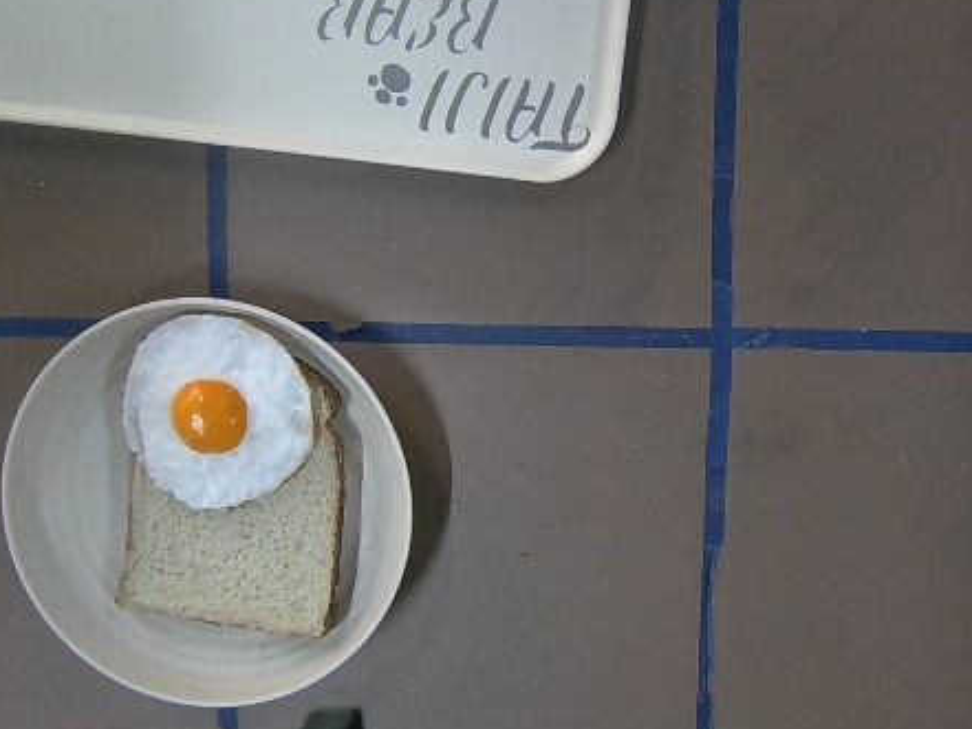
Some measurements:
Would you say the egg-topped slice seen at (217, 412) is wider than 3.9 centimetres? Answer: Yes.
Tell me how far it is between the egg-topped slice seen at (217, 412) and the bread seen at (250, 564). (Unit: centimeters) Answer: Around 7.8 centimetres.
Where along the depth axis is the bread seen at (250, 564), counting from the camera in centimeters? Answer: Around 49.6 centimetres.
